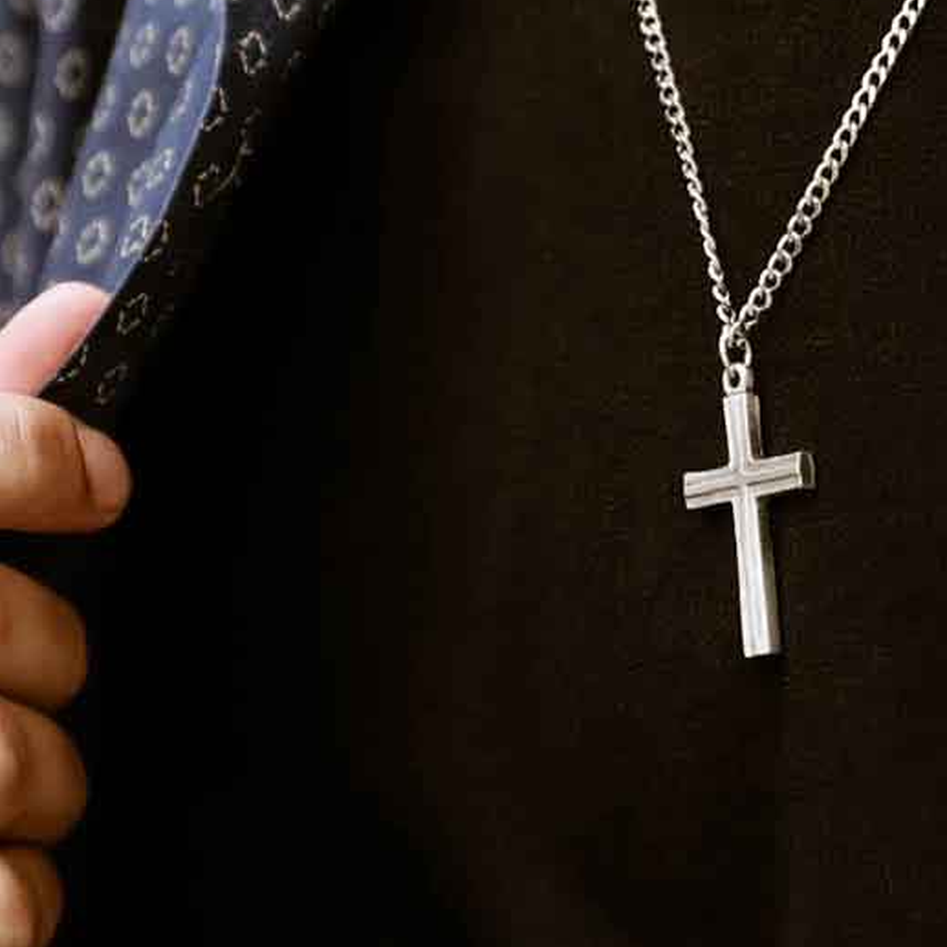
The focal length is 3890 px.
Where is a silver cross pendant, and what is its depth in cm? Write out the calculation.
Location: (750, 504)
Endpoints: (739, 363), (759, 658)
Apparent size = √((759 − 739)² + (658 − 363)²) = 296 px
Physical size ≈ 3.4 cm
Depth = focal length × physical size / apparent size = 3890 × 3.4 / 296 = 44.7 cm
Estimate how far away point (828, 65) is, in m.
0.459
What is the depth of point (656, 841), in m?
0.450
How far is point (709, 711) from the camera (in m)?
0.448
